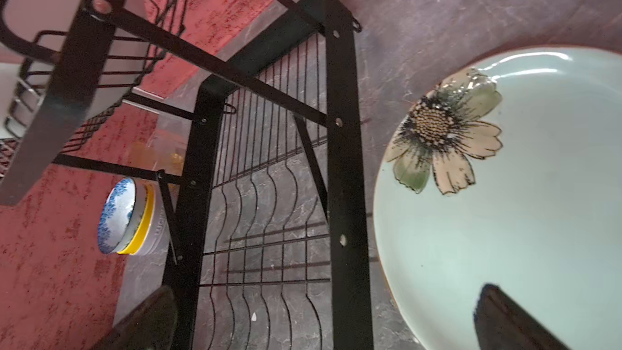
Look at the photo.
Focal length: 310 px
Does the flower lie within 30 centimetres of the gripper's fingertips in a direct line? (yes/no) yes
If the robot moves its gripper to the left, does the gripper head away from the plate at pixel (583, 177)? (yes/no) yes
